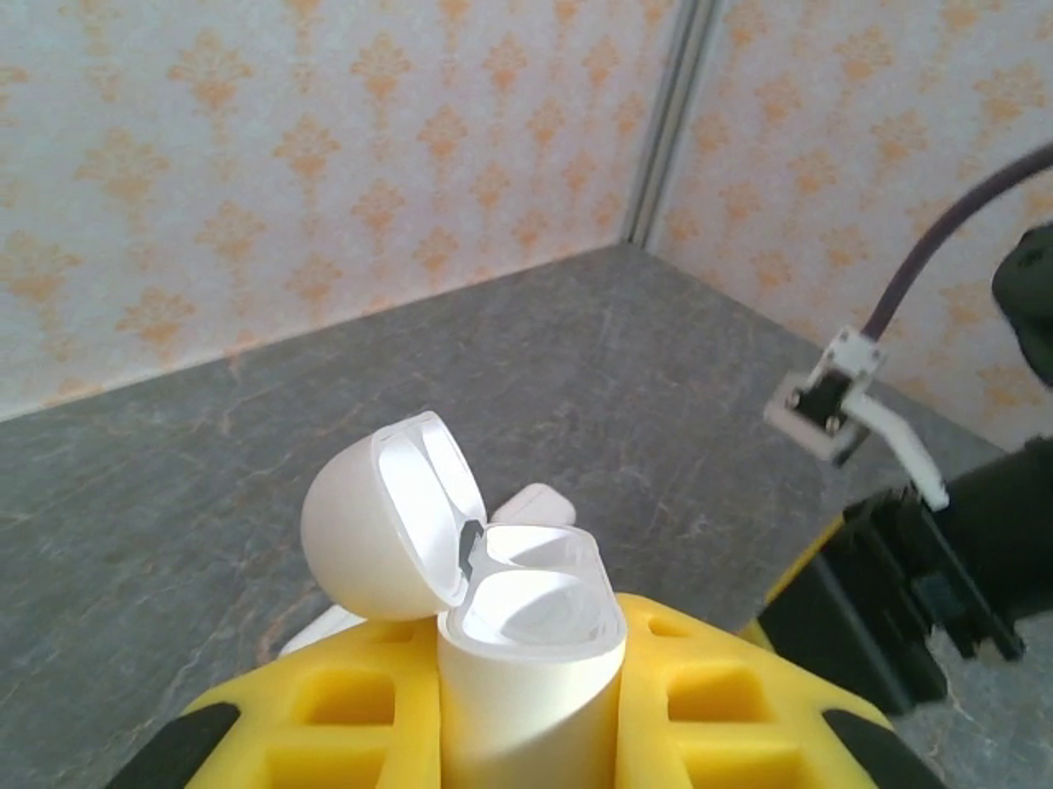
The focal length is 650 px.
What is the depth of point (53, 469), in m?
0.44
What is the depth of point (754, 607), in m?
0.44
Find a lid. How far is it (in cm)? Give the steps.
Position in the image: (389, 505)
Endpoints: (360, 443), (429, 615)
Size in the image = √((429 - 360)² + (615 - 443)²) = 185 px
Physical size ≈ 2.0 cm
Distance from the camera = focal length × physical size / size in the image = 650 × 2.0 / 185 = 7.0 cm
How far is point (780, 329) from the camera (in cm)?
75.6
